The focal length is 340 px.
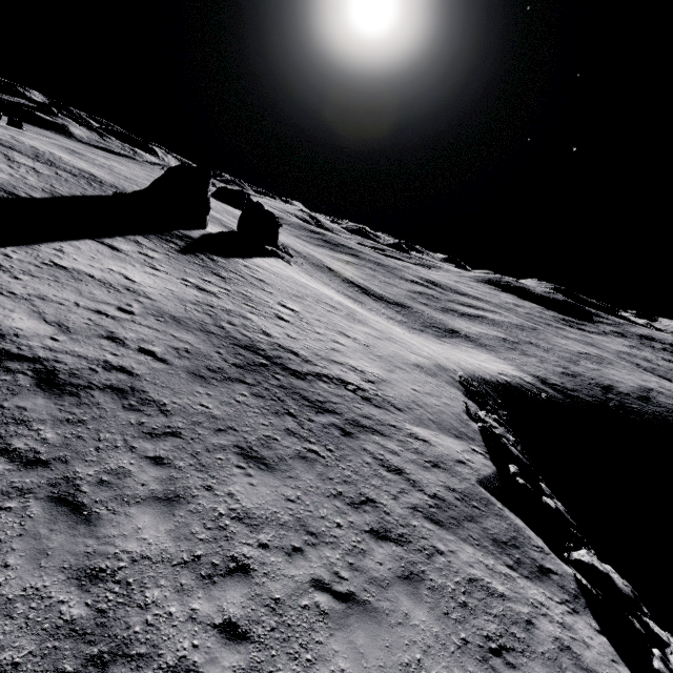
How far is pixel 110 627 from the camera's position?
5.26 m

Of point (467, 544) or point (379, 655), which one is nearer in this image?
point (379, 655)

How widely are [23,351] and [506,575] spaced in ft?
49.6

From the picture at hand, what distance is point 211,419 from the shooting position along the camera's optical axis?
34.2 ft

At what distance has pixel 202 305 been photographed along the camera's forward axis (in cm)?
1788

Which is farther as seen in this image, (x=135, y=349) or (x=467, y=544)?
(x=135, y=349)

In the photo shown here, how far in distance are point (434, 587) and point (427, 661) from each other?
5.45 ft

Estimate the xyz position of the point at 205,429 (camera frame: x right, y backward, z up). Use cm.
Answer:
(-386, -991, -274)

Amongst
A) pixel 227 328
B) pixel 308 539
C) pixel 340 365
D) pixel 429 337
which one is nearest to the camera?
pixel 308 539

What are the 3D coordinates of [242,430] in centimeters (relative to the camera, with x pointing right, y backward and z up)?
(-293, -1048, -293)

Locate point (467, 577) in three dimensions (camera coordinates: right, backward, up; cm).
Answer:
(333, -856, -614)

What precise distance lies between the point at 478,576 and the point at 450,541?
1029 mm

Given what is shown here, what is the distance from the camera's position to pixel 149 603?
5.72m

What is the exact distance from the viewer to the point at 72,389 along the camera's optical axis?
927 centimetres

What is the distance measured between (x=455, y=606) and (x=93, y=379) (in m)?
11.3

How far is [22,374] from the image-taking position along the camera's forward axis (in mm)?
9039

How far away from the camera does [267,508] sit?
8.28 metres

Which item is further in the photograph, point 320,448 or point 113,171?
point 113,171

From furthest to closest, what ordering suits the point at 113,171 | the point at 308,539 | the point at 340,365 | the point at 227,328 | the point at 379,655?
the point at 113,171, the point at 340,365, the point at 227,328, the point at 308,539, the point at 379,655

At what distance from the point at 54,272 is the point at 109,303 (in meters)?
3.25

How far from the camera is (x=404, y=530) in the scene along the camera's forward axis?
30.4ft

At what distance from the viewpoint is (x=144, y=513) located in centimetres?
705

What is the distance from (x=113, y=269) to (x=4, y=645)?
16794mm
